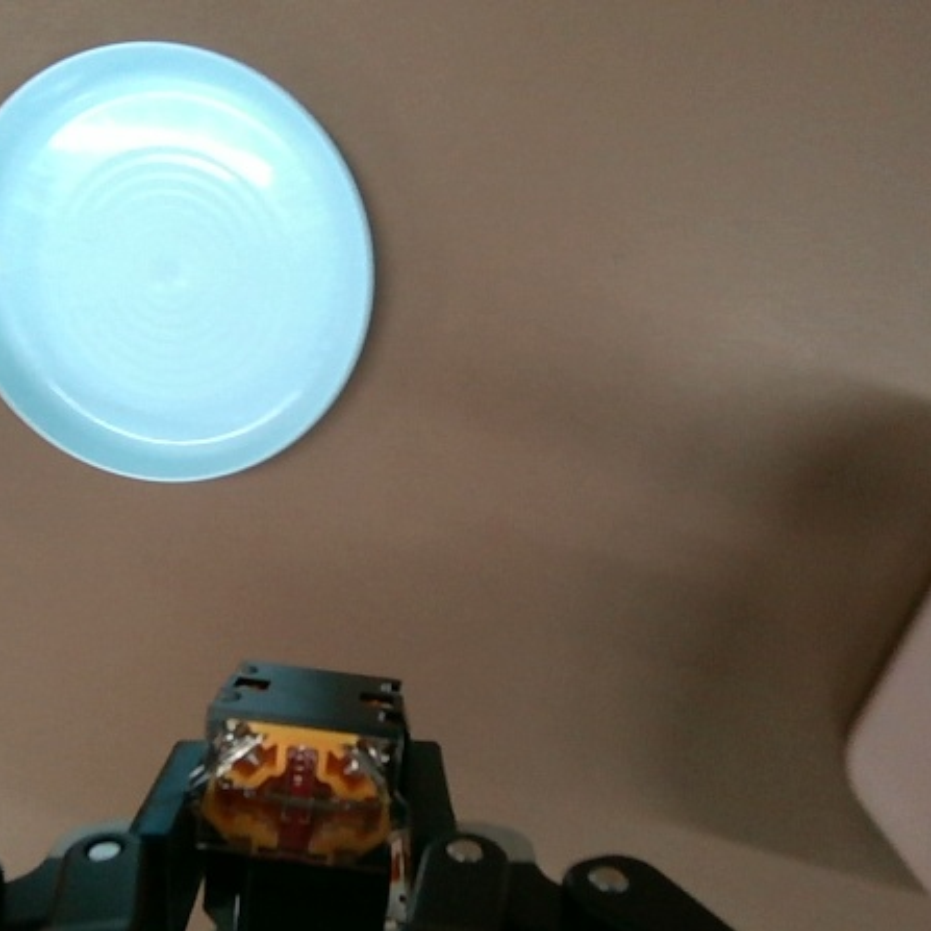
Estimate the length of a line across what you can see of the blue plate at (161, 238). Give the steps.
True size ≈ 18.3 cm
Opposite edges: (161, 44), (161, 480)
Apparent size = 480 - 44 = 436 px
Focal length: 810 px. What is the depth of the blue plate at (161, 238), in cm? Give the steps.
Distance from the camera = focal length · true size / apparent size = 810 · 18.3 / 436 = 34.0 cm
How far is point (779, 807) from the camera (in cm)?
44.5
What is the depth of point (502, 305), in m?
0.37
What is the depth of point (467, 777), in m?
0.44
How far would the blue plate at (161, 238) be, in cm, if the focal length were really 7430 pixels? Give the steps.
Distance from the camera = focal length · true size / apparent size = 7430 · 18.3 / 436 = 311.9 cm
